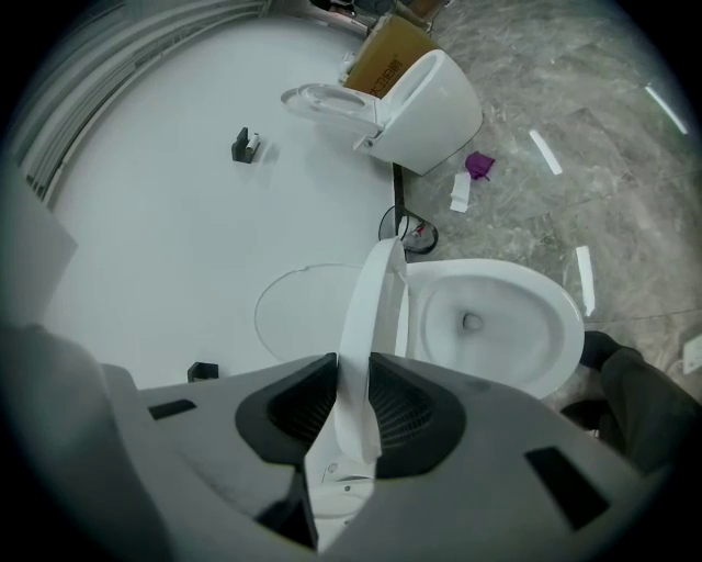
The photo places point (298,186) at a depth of 82.2 centimeters.
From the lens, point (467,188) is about 69.9 centimeters away.
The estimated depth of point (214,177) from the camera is 61.8 centimeters.
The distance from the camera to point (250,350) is 63.9 centimeters.
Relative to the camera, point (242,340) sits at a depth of 63.0 centimeters.
